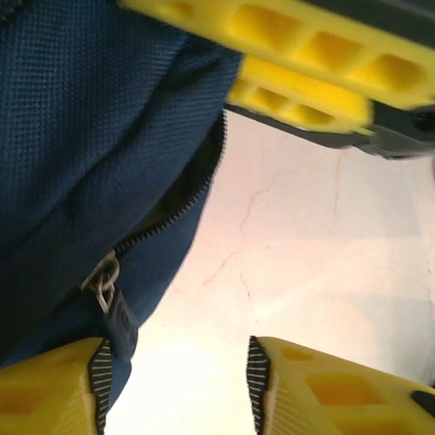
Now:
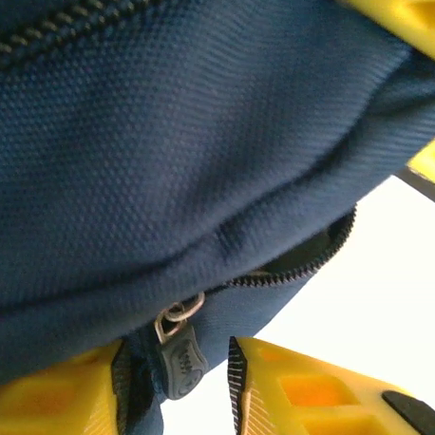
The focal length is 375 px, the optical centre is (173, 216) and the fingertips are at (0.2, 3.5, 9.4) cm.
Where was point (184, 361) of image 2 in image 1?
[125, 321]
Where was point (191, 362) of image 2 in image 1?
[129, 319]
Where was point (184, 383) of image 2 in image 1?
[131, 340]
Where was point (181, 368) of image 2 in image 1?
[126, 328]
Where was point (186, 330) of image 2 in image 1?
[117, 295]
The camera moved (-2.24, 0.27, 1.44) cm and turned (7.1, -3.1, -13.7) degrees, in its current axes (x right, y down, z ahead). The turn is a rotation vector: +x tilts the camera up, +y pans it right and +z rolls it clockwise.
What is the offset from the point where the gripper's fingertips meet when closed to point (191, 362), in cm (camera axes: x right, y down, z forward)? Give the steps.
In image 1: (129, 319)
Lens distortion: small
Corrected for the turn = (129, 319) rotated by (-7.1, 3.1, 13.7) degrees = (118, 358)
Shift in x = 118 - 191 = -73 px
Pixels from centre = 118 - 173 = -55 px
Depth = (focal length * move right - pixels from centre * move ahead) / shift = (375 * (-2.24) - (-55) * 1.44) / (-73) = (-840 - (-79.2)) / (-73) = -760.8 / (-73) = 10.4 cm
Right of the camera = (x - centre x) * depth / focal length = (191 - 173) * 10.4 / 375 = 0.5 cm
Down from the camera = (y - centre y) * depth / focal length = (362 - 216) * 10.4 / 375 = 4.0 cm
From the fingertips = (right, down, depth) - fingertips = (0.5, 4.0, 10.4) - (0.2, 3.5, 9.4) = (0.3, 0.5, 1.0) cm
Would closing now pinch that exact spot? maybe
